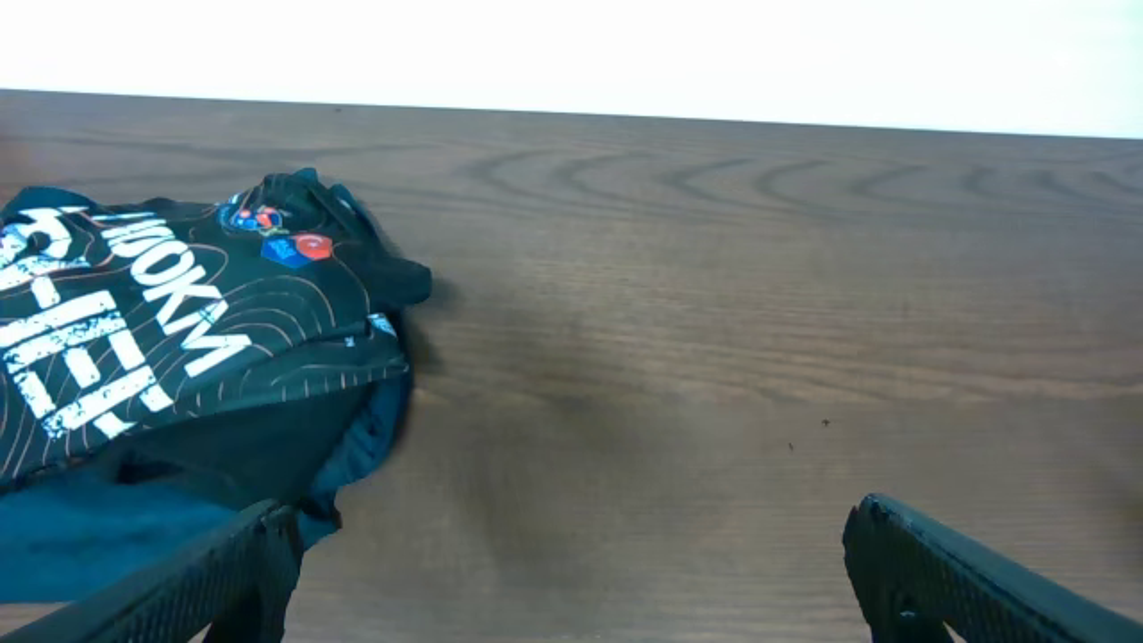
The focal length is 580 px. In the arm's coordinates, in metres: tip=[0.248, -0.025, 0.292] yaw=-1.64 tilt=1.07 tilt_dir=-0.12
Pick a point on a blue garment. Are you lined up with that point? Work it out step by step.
Blue garment: pixel (108, 538)
Going straight down, the gripper lands: below the picture
Offset right in the picture ≈ -0.235 m
Offset up in the picture ≈ 0.055 m
Picture right, in the arm's axes = (cos(yaw), sin(yaw)) = (cos(-1.64), sin(-1.64)) = (-0.069, -0.998)
Picture up, in the arm's axes = (-sin(yaw), cos(yaw)) = (0.998, -0.069)
Move = offset right × picture right + offset up × picture up = -0.235 × (-0.069, -0.998) + 0.055 × (0.998, -0.069) = (0.071, 0.231) m
Goal = tip + move = (0.248, -0.025) + (0.071, 0.231) = (0.319, 0.206) m
Length of the move = √(0.071² + 0.231²) = 0.242 m
Lined up (within 0.02 m)? 0.242 ≥ 0.02, so no
